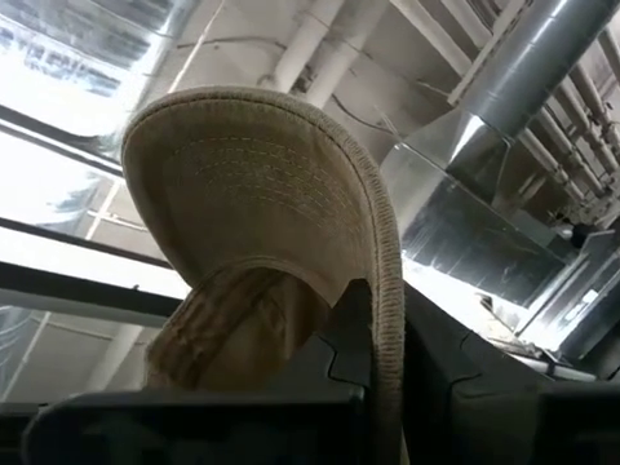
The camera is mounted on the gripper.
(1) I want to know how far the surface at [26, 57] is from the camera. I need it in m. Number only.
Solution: 1.139
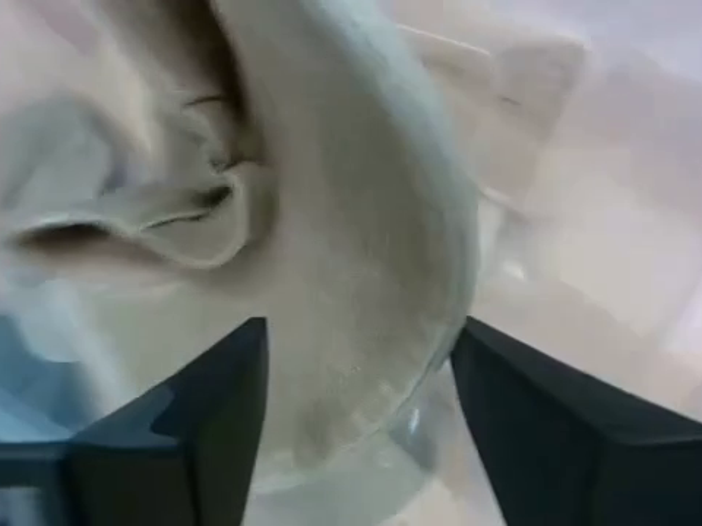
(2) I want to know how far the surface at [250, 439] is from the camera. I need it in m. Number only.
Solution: 0.087
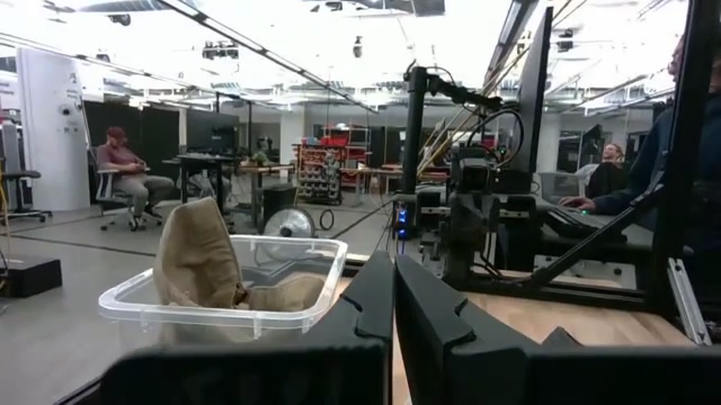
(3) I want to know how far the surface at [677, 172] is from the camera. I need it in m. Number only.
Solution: 0.592
